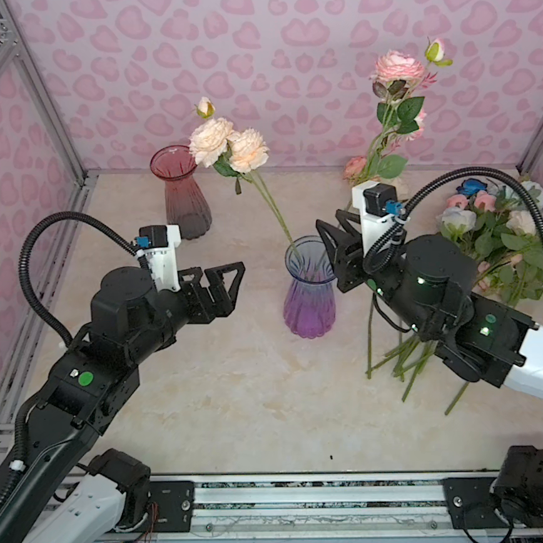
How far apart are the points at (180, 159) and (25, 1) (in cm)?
42.7
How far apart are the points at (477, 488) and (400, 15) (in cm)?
87.7
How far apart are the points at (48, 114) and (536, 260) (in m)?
1.133
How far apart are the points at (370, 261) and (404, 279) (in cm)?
4.8
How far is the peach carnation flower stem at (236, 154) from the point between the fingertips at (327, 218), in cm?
16.9
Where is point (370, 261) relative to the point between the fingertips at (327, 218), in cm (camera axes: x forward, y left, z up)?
-12.6, -3.6, -4.7
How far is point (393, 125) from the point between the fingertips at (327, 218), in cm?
18.3
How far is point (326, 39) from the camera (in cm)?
99.6
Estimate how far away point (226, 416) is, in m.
0.841
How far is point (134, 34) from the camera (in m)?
0.982
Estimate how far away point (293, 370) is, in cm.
89.4
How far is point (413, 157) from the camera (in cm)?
125.9
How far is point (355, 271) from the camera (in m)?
0.587
